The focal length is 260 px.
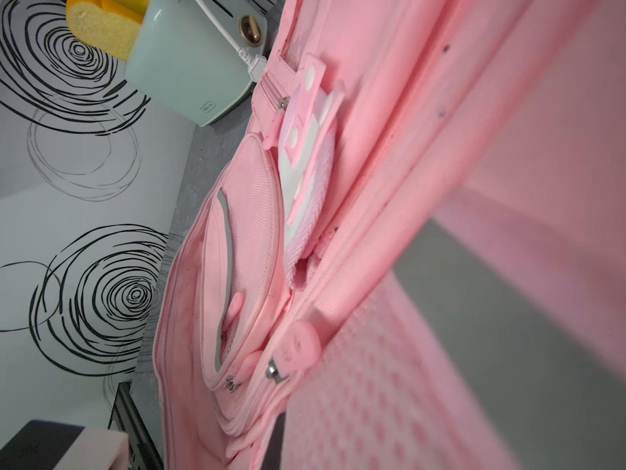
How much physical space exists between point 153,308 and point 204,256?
431 mm

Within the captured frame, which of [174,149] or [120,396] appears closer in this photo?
[120,396]

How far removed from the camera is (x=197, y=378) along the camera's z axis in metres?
0.200

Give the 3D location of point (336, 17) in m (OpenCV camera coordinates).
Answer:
(0.012, -0.109, 0.143)

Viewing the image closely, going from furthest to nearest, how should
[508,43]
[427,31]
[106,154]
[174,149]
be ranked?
[174,149]
[106,154]
[427,31]
[508,43]

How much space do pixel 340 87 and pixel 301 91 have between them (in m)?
0.040

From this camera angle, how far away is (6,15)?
0.456m

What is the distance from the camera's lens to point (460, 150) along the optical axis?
0.203ft

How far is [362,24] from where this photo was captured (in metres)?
0.117

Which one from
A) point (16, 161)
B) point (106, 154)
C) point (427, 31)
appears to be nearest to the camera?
point (427, 31)

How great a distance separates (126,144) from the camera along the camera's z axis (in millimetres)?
573

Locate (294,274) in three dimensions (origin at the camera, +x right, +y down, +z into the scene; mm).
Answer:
(-9, 18, 128)

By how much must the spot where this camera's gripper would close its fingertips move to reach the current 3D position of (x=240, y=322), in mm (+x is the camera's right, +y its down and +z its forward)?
(-47, 4, 84)

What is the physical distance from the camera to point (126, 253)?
564 millimetres

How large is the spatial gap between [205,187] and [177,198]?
0.617 feet

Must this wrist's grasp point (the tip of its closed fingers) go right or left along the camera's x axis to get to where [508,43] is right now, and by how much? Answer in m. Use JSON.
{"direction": "right", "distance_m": 0.048}

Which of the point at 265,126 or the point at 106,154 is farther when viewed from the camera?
the point at 106,154

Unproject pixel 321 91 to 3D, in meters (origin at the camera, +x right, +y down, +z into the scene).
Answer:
(0.004, -0.067, 0.132)

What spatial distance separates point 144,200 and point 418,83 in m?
0.658

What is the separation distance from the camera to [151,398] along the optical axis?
430 millimetres

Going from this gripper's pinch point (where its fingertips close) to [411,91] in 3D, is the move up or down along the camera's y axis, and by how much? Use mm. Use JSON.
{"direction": "up", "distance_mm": 98}

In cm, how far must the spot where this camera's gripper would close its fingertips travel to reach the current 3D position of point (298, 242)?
5.6

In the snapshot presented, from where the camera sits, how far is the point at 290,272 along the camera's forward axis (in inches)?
5.02

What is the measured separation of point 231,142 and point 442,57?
0.363m

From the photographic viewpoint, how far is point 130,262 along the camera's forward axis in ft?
1.862

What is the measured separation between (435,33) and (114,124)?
69.4 centimetres

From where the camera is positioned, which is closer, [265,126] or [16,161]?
[265,126]
